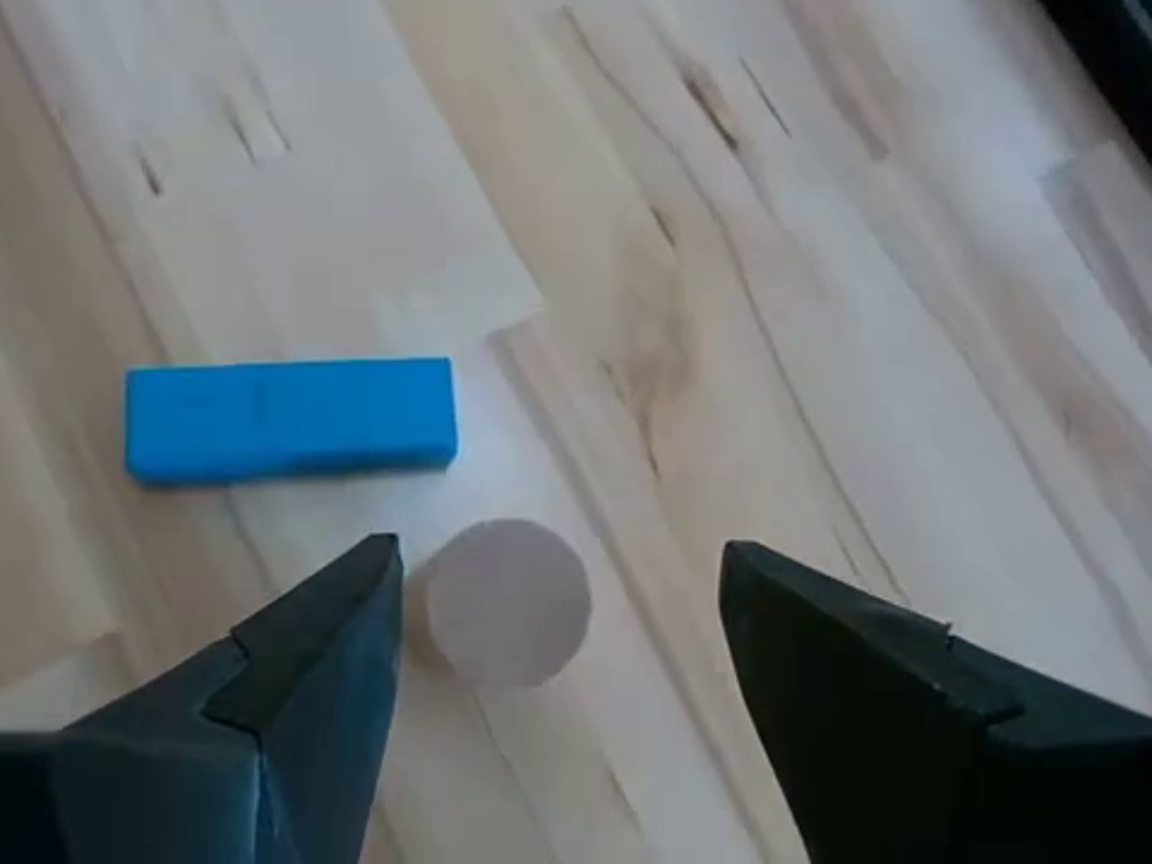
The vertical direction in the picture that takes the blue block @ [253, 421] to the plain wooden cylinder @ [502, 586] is down.
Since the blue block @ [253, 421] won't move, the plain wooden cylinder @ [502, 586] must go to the left in the image to meet it.
